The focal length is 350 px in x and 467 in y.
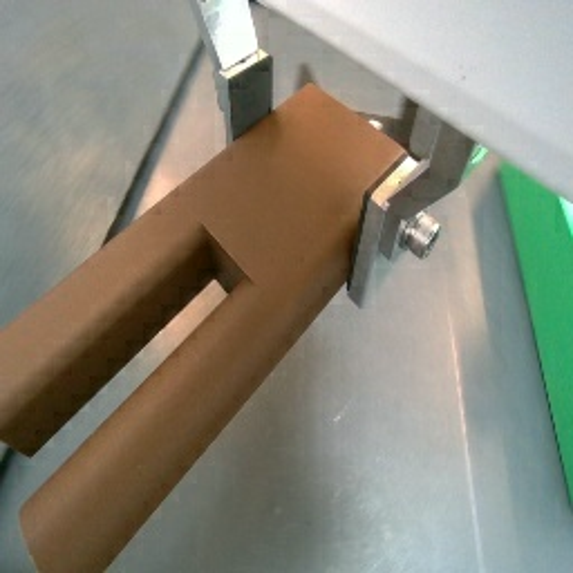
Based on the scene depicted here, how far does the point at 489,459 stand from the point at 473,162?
15.7cm

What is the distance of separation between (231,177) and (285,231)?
0.098 feet

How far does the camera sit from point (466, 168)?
0.10 m

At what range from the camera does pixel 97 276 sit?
0.387 ft

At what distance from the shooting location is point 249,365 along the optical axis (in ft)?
0.36

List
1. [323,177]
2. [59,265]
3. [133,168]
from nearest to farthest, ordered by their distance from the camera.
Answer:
[323,177]
[59,265]
[133,168]

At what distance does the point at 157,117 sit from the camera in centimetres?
31.4

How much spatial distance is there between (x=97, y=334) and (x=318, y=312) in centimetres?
7.7

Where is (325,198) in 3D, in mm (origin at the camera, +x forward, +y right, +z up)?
(134, 17, 26)

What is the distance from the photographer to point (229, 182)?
0.453 ft

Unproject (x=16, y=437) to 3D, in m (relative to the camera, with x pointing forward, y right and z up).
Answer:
(0.105, -0.080, -0.034)

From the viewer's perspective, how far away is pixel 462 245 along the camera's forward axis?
0.915 feet

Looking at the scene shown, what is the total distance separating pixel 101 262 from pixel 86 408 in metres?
0.11

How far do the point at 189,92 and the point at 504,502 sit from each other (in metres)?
0.36

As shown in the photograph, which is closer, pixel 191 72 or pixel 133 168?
pixel 133 168

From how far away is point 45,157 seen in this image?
9.10 inches

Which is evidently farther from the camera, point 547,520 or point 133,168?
point 133,168

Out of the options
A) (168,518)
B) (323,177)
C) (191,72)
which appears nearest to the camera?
(323,177)

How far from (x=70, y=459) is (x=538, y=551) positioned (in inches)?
8.69

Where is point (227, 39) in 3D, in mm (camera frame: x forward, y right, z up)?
(140, -21, 75)

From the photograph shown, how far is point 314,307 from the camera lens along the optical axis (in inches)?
5.08

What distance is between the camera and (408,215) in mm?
108

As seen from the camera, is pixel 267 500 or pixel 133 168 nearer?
pixel 267 500
